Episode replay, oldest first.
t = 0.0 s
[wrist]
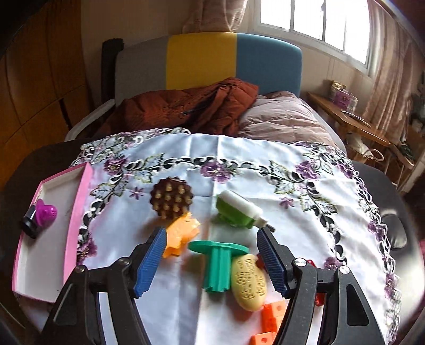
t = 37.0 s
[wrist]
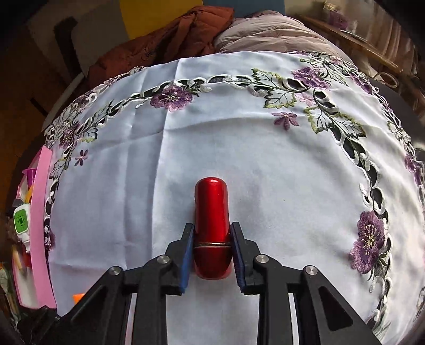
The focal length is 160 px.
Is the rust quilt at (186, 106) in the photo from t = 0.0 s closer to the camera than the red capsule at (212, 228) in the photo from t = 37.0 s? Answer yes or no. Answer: No.
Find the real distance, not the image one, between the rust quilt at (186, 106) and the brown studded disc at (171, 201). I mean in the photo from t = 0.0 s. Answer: 0.495 m.
